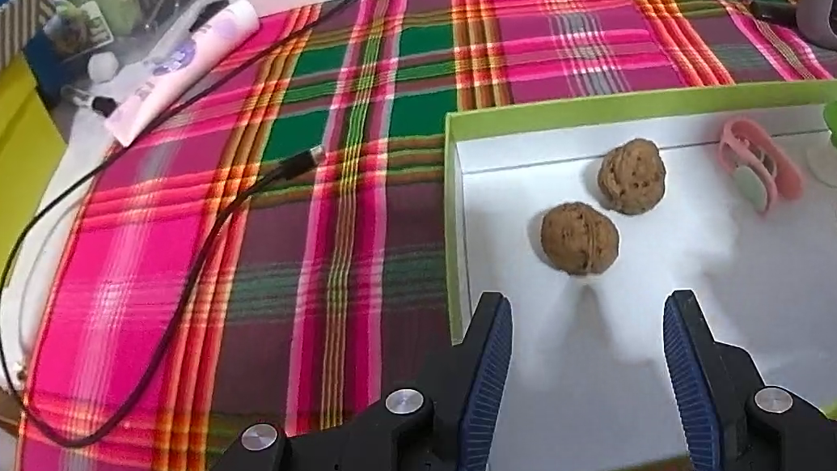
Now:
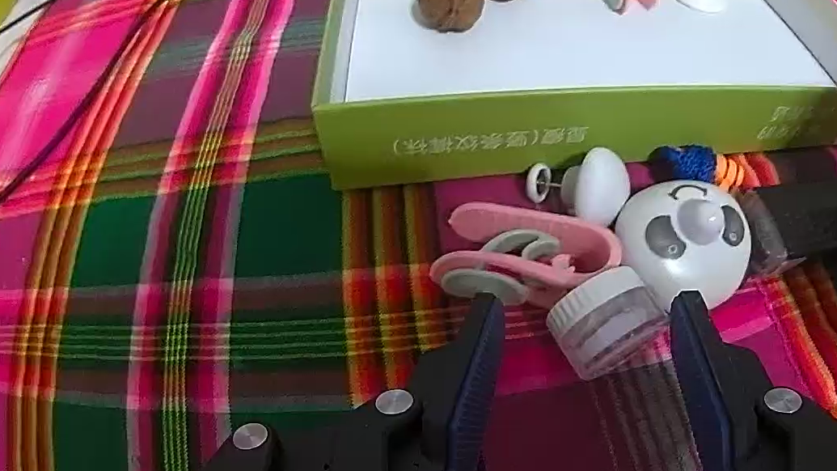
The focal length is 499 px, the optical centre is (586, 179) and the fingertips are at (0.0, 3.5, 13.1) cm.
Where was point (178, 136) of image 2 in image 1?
[288, 413]
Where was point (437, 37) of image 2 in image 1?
[571, 281]
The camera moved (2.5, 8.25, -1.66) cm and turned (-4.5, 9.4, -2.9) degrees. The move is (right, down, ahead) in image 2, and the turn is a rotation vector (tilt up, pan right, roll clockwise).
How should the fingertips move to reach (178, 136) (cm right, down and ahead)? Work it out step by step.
Match in image 1: (288, 413)
Lens distortion: too large to triangulate
Depth ≈ 14.2 cm
Right of the camera ≈ -15.5 cm
Down from the camera ≈ -1.6 cm
From the fingertips = (right, down, depth) - fingertips = (-15.5, -1.6, 14.2) - (0.0, 3.5, 13.1) = (-15.5, -5.1, 1.1) cm
Between the fingers? no
